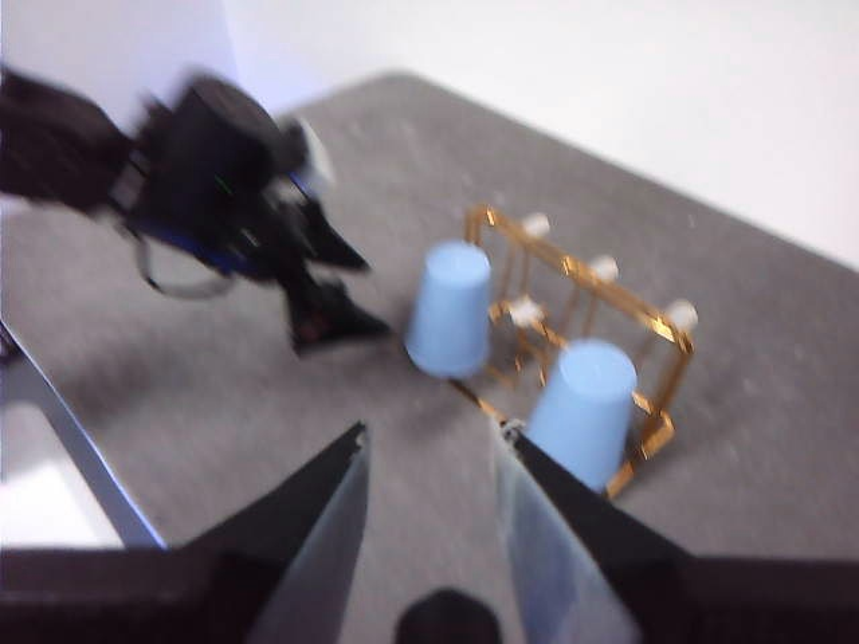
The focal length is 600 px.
Whats the length of the blue cup at x=448, y=329
Use inches. Return JSON.
Answer:
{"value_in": 5.1}
Is the blue cup at x=448, y=329 small enough across to fit a 1 inch opening? Return JSON.
Answer:
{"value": false}
Estimate the distance between the camera and the blue cup at x=448, y=329. Use inches. Return JSON.
Answer:
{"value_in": 21.0}
